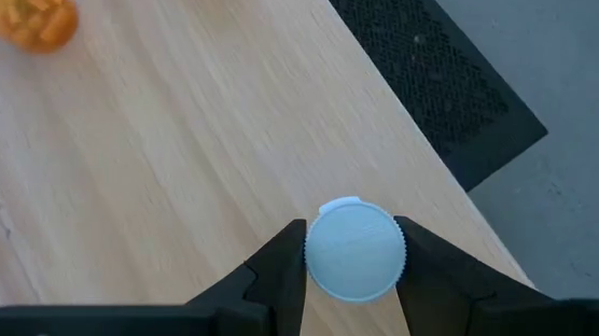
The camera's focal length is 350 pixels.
Query: To pick up the pale green bottle, how wide is it across?
1) 12 millimeters
2) 5 millimeters
3) 3 millimeters
4) 26 millimeters
Result: 4)
